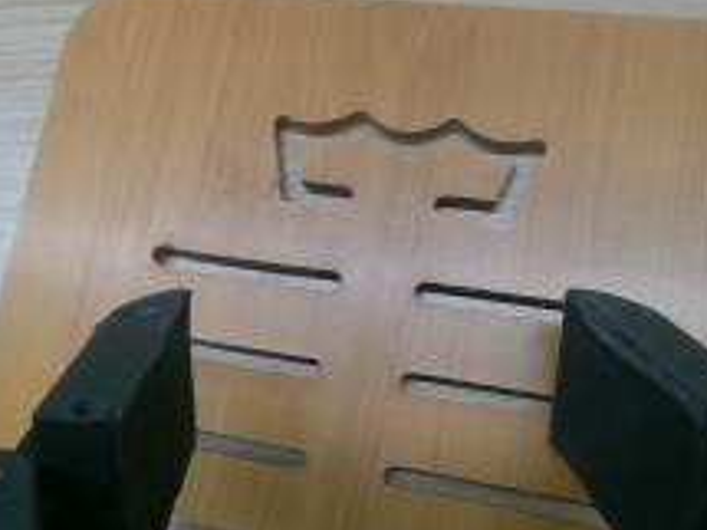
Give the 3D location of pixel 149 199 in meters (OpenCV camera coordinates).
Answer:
(-0.039, -0.012, 0.134)

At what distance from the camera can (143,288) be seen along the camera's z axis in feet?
0.428

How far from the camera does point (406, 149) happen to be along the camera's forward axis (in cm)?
12.9

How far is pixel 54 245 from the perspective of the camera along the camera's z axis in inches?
5.33

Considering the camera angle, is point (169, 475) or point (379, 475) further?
point (379, 475)

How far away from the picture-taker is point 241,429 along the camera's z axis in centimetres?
12.0

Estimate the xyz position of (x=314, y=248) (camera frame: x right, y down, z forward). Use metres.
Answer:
(-0.007, -0.003, 0.127)

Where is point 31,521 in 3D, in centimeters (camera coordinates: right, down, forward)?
(-2.7, 2.1, 5.7)

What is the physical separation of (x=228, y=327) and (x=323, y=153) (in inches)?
1.41

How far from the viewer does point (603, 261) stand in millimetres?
119

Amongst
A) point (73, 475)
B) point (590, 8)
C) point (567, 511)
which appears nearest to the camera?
point (73, 475)

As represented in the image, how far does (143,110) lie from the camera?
0.455 feet

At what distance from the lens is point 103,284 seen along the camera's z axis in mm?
132

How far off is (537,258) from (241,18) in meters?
0.073

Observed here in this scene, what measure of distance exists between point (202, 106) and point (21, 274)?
4.8 centimetres

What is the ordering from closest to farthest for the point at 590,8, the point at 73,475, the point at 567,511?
the point at 73,475, the point at 567,511, the point at 590,8

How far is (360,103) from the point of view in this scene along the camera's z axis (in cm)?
13.2

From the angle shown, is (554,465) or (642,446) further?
(554,465)

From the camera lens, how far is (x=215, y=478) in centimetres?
11.9

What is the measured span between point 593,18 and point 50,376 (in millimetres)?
116

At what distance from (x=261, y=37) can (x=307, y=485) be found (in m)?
0.083

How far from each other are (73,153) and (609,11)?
103mm
